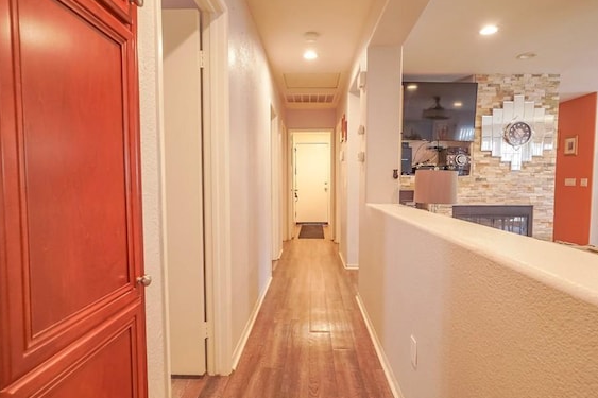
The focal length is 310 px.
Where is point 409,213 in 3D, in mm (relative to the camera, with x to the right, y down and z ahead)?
(565, 76, 1544)

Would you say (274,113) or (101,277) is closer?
(101,277)

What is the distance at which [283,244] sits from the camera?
5.30 metres

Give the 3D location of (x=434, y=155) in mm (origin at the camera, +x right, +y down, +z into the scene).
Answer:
(1865, -594, 4134)

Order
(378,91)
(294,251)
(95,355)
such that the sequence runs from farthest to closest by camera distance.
(294,251)
(378,91)
(95,355)

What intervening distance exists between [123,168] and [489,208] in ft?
14.0

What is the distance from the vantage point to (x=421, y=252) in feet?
3.89

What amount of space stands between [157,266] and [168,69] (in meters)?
1.14

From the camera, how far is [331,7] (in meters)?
2.38

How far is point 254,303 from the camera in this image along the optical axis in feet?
8.38

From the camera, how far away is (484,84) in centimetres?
397

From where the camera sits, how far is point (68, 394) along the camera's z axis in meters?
0.67

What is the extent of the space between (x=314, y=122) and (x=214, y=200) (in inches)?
167

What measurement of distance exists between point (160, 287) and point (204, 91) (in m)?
1.07

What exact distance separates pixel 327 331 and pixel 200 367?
944 millimetres

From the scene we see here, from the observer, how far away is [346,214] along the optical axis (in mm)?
4037

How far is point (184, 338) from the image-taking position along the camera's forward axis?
1772mm

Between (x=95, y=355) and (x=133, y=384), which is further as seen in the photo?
(x=133, y=384)

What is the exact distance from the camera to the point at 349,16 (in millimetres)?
2499

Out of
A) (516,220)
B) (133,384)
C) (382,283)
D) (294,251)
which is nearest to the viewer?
(133,384)

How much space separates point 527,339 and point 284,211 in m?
4.99

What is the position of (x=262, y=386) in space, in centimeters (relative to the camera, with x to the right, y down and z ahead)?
(-20, 104, 170)

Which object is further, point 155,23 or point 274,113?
point 274,113
